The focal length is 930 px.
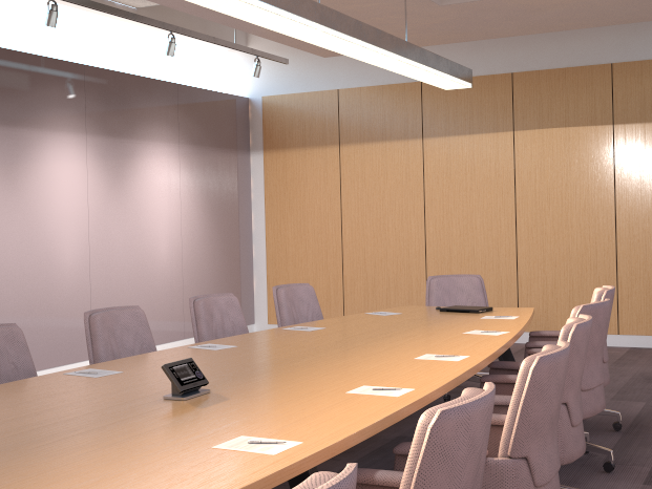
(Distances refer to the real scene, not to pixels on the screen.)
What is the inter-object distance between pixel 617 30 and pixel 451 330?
5.56 meters

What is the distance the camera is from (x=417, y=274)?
1099cm

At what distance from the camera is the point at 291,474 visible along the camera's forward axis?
266 centimetres

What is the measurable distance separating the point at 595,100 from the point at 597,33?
0.72m

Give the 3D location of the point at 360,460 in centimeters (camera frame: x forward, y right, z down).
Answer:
(560, 21, 129)

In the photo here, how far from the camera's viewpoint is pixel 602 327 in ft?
16.9

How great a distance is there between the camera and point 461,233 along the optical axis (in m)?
10.7

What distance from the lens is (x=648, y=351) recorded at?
9.63 m

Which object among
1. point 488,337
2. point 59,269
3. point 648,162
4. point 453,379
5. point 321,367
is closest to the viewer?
point 453,379

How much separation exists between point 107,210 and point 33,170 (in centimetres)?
109

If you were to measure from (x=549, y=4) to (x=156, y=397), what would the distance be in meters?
4.98

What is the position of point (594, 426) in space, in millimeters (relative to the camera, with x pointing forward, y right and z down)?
(6298, 1814, 1228)

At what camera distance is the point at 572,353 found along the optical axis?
4157 mm

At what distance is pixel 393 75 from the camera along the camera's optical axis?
11.0 m

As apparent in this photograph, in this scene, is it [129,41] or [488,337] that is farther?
[129,41]

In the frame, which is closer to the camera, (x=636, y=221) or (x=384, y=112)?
(x=636, y=221)

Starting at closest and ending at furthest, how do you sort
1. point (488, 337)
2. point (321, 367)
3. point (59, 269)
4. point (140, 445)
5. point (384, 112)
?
point (140, 445), point (321, 367), point (488, 337), point (59, 269), point (384, 112)

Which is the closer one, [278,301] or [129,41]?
[278,301]

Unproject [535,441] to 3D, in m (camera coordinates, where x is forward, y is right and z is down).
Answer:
(3.29, 0.74, 0.69)

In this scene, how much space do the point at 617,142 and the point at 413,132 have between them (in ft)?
7.69

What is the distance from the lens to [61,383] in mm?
4131

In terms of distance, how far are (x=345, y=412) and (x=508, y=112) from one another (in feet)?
25.1

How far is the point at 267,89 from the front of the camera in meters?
11.8
